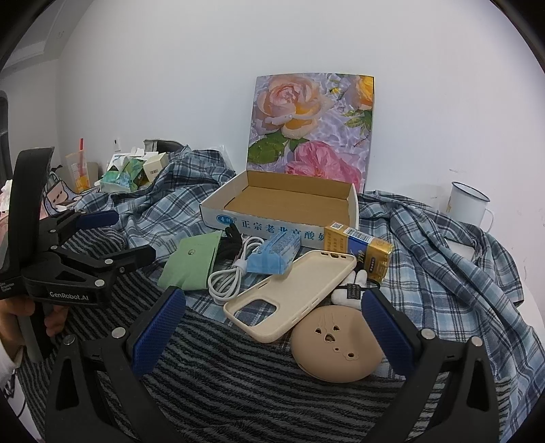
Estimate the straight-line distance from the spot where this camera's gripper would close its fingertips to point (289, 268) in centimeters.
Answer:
11.5

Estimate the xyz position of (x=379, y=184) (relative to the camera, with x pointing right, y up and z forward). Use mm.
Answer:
(280, 108, 473)

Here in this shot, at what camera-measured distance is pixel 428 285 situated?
20.9 cm

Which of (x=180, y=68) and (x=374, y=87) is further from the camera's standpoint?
(x=180, y=68)

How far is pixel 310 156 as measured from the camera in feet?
1.49

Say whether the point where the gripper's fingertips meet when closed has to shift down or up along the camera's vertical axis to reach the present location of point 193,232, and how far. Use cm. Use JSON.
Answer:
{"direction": "up", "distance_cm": 2.7}

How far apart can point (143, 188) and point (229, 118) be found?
12.57 inches

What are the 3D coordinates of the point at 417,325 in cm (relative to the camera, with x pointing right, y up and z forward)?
(15.6, -10.5, 16.2)

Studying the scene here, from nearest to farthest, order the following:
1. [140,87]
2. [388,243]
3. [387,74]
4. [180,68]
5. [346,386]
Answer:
1. [346,386]
2. [388,243]
3. [387,74]
4. [180,68]
5. [140,87]

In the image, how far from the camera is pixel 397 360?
6.1cm

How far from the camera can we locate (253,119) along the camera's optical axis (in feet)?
1.62

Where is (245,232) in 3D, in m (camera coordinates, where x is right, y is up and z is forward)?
(-0.037, -0.009, 0.317)

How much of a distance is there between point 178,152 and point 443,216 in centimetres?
73.6

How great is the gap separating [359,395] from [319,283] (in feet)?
0.40

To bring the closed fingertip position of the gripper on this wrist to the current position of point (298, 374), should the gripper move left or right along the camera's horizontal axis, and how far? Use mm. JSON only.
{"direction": "right", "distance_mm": 21}

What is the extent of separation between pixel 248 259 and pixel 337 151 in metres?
0.33

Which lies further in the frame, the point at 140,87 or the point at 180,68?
the point at 140,87

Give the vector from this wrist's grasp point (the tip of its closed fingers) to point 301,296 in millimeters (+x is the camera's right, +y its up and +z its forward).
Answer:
(30, -32, 65)

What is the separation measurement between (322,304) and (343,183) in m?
0.29

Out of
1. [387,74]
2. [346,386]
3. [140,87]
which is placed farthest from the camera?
[140,87]

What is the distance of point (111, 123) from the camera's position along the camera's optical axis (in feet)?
2.61

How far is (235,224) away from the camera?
1.029ft

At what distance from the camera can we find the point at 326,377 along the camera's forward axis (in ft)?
0.39

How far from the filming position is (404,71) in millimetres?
311

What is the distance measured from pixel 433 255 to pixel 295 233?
222 mm

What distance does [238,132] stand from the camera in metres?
0.57

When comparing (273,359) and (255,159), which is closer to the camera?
(273,359)
